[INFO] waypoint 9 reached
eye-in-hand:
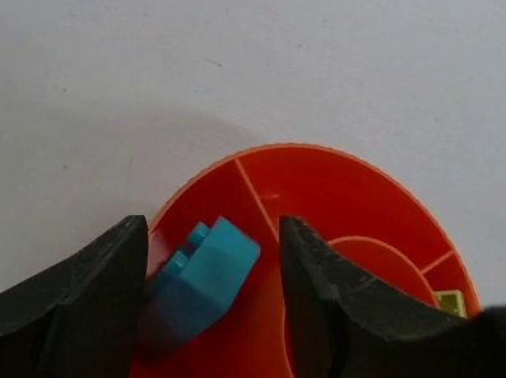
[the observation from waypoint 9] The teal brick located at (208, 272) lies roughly 18 mm from the fingertips.
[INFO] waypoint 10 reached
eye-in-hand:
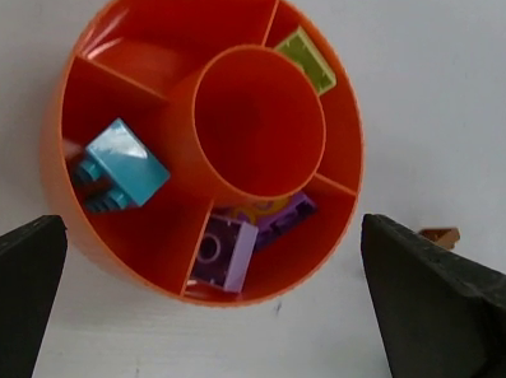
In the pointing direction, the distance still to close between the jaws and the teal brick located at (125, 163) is 44 mm.
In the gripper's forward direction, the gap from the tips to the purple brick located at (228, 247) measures 31 mm.
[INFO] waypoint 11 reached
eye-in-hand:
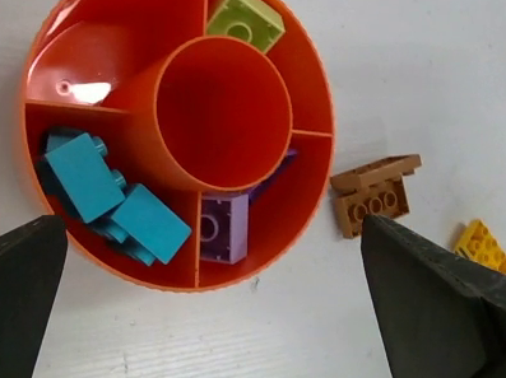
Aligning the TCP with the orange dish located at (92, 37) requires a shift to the left.
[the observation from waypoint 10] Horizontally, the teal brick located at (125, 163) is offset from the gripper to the left.
